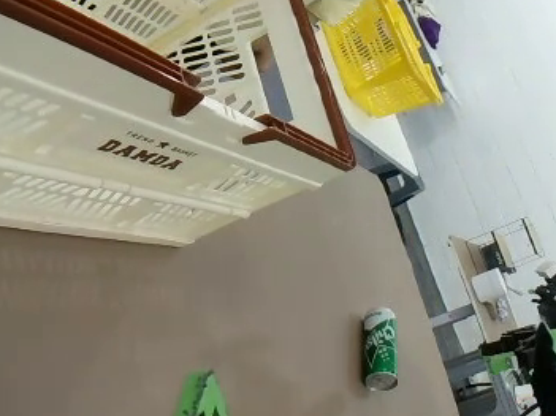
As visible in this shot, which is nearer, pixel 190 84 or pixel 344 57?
pixel 190 84

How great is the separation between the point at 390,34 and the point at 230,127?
1165mm

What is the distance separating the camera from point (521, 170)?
4205 millimetres

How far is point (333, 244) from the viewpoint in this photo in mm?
949

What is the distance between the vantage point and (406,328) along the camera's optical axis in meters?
1.088

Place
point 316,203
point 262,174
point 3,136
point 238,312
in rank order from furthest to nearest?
point 316,203, point 238,312, point 262,174, point 3,136

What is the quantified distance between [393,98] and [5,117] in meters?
1.341

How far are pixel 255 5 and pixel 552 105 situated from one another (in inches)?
163.98

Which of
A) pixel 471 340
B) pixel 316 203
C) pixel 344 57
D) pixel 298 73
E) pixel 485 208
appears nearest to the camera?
pixel 298 73

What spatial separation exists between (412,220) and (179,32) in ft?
13.980

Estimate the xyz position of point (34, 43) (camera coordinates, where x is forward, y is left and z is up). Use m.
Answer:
(0.231, 0.109, 0.072)

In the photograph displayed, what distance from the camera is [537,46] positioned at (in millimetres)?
4171

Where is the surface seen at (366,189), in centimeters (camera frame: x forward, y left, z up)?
(123.3, -19.2, 4.2)

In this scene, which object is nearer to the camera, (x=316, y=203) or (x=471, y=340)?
(x=316, y=203)

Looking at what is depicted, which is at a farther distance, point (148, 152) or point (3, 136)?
point (148, 152)

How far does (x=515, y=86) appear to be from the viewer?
426.3cm

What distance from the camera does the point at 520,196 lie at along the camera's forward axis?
4.203m

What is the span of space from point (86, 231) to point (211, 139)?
16.5 centimetres

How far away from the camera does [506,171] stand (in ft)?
14.033

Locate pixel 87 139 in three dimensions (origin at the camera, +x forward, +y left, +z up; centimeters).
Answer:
(32.8, 11.4, 4.0)

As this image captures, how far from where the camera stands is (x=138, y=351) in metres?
0.477

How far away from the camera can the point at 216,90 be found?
1.944 feet

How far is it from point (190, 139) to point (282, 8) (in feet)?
0.859
